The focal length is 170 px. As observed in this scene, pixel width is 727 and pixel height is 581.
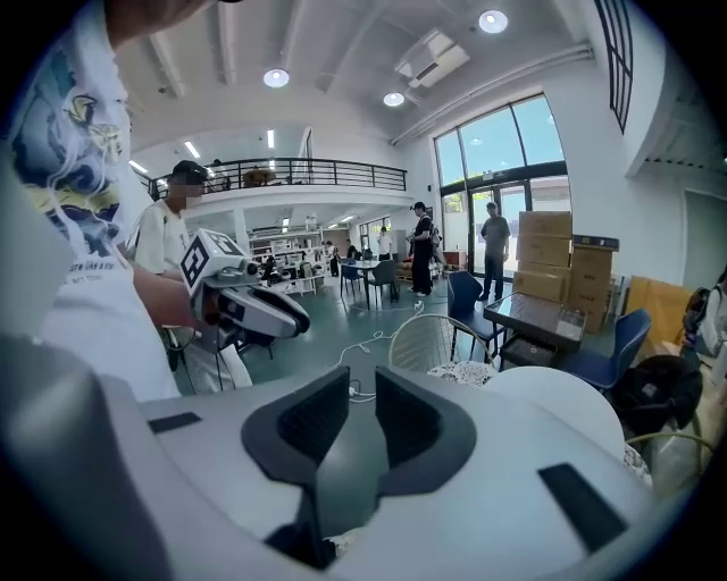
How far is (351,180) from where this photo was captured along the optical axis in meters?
4.692

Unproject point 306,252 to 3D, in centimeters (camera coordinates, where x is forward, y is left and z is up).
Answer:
(458.8, 154.2, 97.1)

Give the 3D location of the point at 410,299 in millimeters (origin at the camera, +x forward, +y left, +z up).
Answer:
(3299, -966, -231)

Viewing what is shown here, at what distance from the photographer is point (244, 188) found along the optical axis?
10.967ft

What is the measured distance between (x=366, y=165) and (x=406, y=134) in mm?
1857

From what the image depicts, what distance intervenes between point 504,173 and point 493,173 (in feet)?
0.973

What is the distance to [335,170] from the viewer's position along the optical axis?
4.412 m

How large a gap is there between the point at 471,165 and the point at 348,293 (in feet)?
15.871

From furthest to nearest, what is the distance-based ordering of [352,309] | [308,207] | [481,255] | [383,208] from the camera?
1. [383,208]
2. [308,207]
3. [481,255]
4. [352,309]

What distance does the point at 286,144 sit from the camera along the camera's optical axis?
5058 mm

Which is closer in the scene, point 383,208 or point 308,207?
point 308,207

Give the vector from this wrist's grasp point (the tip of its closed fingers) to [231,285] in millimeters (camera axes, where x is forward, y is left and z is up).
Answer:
(75, 154, 55)

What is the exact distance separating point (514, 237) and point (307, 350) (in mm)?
4889

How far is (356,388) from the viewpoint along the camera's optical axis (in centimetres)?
128.8

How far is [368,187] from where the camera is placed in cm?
468.3

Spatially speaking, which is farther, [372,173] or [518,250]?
[372,173]

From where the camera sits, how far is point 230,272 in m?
0.185

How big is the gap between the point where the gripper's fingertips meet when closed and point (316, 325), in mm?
2616

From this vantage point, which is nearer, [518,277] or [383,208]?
[518,277]

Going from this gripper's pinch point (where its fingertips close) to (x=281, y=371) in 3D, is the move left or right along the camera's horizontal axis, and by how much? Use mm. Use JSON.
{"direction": "left", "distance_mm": 815}

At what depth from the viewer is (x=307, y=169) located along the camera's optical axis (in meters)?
4.364

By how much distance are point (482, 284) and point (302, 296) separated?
4419 mm

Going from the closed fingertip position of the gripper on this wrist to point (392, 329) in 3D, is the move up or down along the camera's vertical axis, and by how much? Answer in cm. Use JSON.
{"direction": "down", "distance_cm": 51.1}

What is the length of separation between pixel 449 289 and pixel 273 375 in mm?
1841

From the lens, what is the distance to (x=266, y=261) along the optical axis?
3696mm

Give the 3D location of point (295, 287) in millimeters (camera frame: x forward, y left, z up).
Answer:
(4435, 1766, -9)

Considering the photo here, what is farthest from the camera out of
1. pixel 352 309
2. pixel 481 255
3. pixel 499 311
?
pixel 481 255
